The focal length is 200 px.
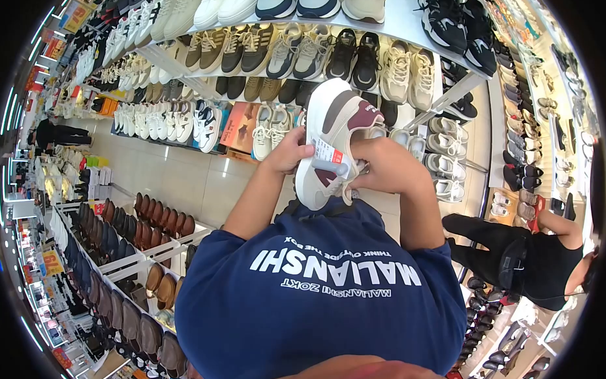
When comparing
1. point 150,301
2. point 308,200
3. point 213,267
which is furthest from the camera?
point 150,301

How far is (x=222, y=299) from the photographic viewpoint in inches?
7.93

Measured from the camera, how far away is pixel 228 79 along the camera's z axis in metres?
1.013

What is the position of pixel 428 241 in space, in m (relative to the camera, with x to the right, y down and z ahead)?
(0.235, 0.098, 0.315)

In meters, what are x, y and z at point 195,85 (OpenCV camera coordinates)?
(-0.621, -0.598, 0.926)

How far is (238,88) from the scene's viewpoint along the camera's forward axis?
104.6 centimetres

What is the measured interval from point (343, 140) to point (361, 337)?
0.252 m

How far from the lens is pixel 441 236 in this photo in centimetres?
31.9

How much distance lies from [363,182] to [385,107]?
81.0cm

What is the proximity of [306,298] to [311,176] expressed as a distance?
0.733ft

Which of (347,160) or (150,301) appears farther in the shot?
(150,301)

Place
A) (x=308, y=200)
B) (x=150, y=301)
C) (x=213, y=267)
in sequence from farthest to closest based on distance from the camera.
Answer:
1. (x=150, y=301)
2. (x=308, y=200)
3. (x=213, y=267)

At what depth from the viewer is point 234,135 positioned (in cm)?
113.8

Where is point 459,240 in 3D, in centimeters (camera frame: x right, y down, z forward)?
(157.0, 51.6, 151.7)

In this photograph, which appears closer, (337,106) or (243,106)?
(337,106)

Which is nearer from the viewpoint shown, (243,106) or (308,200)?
(308,200)

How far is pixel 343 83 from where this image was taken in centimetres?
28.1

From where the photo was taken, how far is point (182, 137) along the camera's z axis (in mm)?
1074

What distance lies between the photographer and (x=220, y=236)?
0.387 m

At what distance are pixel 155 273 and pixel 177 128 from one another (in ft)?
2.830

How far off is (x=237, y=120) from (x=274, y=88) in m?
0.309

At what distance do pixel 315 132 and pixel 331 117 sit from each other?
0.040 meters

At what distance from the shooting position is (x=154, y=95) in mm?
1115
